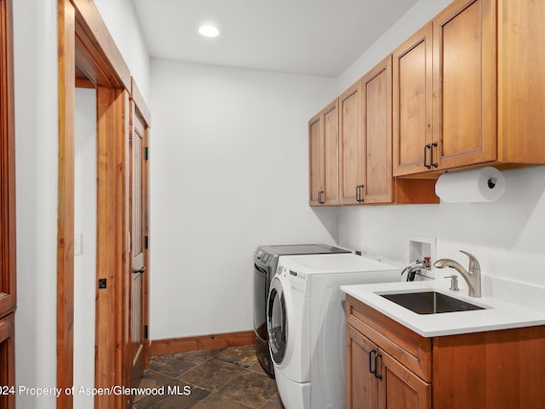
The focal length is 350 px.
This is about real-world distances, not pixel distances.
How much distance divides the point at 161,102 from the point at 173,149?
0.44m

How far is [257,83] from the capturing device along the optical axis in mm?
3442

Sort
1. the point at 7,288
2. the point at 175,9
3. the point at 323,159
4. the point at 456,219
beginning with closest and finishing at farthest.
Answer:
the point at 7,288 → the point at 456,219 → the point at 175,9 → the point at 323,159

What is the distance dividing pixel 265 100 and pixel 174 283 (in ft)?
6.40

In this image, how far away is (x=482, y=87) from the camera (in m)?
1.36

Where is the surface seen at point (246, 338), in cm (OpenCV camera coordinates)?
(-24, 128, 336)

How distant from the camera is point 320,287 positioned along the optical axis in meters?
2.10

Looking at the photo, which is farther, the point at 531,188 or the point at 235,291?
the point at 235,291

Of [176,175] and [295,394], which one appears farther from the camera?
[176,175]

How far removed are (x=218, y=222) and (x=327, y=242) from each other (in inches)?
44.4

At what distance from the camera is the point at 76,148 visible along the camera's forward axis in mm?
1948

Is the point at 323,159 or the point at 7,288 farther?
the point at 323,159

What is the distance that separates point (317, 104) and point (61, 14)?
9.09 ft

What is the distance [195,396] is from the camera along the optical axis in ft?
8.09

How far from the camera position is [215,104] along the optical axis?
11.0 ft

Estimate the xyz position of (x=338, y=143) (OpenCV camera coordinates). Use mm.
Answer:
(532, -492, 2791)

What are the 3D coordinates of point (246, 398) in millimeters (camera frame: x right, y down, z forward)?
(-176, 1336, 2415)

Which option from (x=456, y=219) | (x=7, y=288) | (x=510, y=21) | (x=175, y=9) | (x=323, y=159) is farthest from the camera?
(x=323, y=159)

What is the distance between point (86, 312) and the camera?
6.42ft

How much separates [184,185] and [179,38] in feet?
4.06

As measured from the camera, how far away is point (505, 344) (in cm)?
132

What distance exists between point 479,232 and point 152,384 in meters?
2.46

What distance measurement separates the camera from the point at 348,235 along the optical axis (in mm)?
3406
